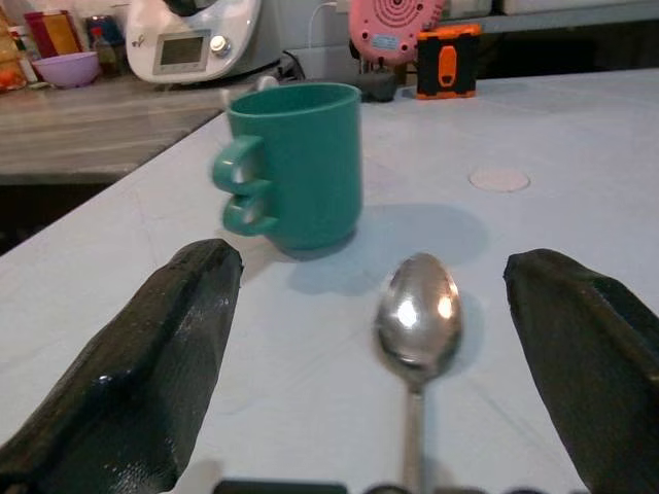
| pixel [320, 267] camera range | 0.263 metres. |
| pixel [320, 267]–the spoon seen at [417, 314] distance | 0.085 metres. |
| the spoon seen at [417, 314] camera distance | 0.194 metres. |
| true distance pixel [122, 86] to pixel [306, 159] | 0.868 metres. |
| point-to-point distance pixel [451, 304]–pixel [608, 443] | 0.128 metres. |
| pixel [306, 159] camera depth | 0.229 metres. |
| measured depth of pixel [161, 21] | 0.815 metres. |
